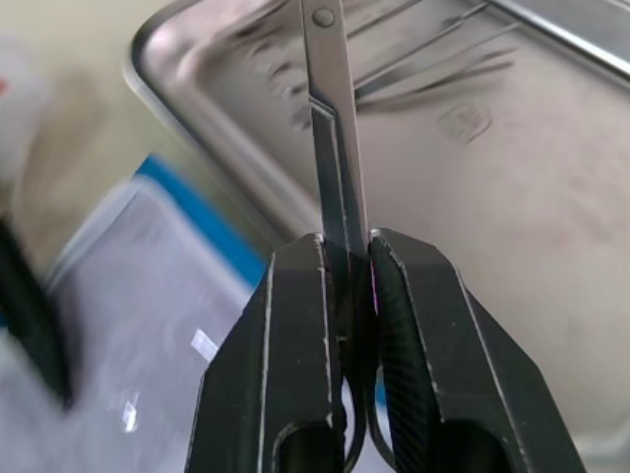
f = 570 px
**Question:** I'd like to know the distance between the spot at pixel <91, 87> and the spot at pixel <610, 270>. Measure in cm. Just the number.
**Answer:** 25.9

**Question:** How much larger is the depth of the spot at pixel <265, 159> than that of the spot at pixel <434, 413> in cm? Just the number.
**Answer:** 19.6

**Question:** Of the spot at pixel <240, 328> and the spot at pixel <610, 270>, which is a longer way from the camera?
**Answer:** spot at pixel <610, 270>

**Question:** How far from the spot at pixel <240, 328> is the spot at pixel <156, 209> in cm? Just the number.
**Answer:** 16.3

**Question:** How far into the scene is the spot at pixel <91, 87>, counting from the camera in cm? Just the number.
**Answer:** 29.2

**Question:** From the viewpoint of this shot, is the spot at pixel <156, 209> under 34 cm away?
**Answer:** Yes.

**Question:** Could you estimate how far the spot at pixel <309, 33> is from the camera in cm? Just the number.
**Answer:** 10.5

